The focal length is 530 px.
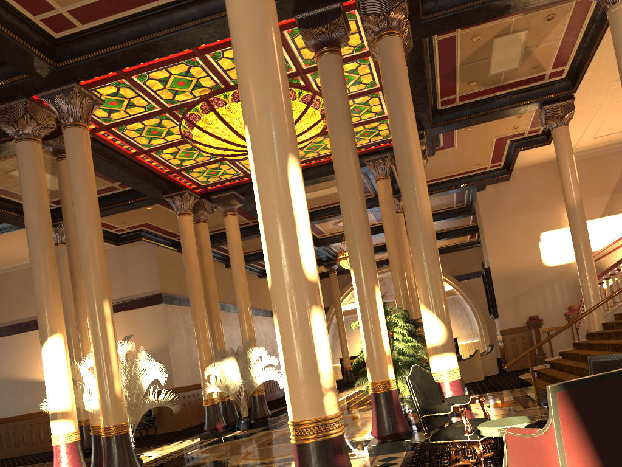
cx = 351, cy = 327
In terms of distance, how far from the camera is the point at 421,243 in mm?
6735

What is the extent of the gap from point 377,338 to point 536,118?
8.86m

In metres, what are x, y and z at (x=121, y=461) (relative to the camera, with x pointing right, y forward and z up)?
(-3.23, 7.46, -1.89)

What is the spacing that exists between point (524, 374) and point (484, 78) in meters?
6.55

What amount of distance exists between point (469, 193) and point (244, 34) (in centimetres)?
1552

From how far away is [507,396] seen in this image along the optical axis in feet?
34.1

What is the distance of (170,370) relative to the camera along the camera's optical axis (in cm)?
1648

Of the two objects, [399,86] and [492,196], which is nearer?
[399,86]

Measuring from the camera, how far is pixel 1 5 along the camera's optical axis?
6.31 m

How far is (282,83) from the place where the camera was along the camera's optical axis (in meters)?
3.63

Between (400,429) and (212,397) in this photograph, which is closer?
(400,429)

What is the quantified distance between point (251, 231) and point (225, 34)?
10573 mm

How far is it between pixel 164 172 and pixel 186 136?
2.16 meters

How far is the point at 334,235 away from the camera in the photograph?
20779mm

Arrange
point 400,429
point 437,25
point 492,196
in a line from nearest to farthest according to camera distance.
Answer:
point 400,429 → point 437,25 → point 492,196

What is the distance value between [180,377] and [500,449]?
13.5 m

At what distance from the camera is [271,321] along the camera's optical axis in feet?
86.8

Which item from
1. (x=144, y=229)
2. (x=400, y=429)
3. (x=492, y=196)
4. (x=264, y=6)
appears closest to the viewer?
(x=264, y=6)

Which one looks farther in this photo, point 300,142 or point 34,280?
point 300,142

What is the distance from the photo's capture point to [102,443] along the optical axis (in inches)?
332

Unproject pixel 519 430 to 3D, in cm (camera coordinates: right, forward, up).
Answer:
(108, 338, -66)

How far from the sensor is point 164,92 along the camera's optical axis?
8.83m

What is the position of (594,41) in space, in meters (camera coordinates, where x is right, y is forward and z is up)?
(4.17, 9.26, 5.01)
